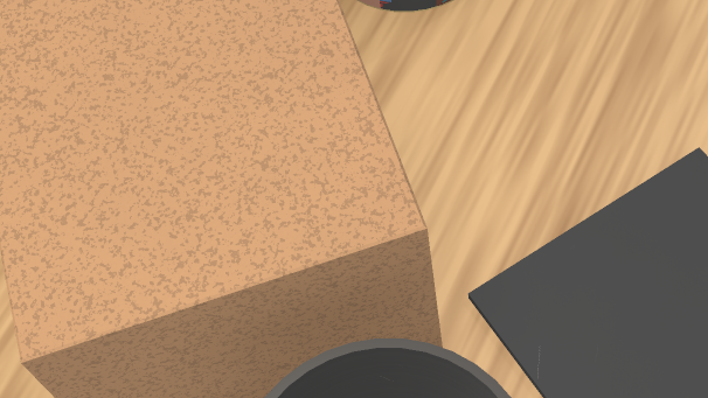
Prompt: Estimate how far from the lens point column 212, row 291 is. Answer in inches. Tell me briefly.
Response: Roughly 14.2 in from the viewpoint.

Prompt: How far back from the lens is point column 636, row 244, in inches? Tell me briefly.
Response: That's 17.8 in.

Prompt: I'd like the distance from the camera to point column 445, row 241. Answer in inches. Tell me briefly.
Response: About 18.4 in from the camera.

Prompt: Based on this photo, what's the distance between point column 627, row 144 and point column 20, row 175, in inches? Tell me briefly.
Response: They're about 9.0 in apart.

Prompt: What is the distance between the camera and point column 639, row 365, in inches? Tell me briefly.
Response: I'd say 17.0 in.

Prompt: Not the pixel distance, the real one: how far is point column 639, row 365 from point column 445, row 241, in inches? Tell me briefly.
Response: About 3.4 in apart.

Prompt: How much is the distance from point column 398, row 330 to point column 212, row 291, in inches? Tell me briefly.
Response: roughly 3.4 in

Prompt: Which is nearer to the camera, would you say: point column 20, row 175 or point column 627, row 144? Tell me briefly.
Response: Point column 20, row 175, by the look of it.

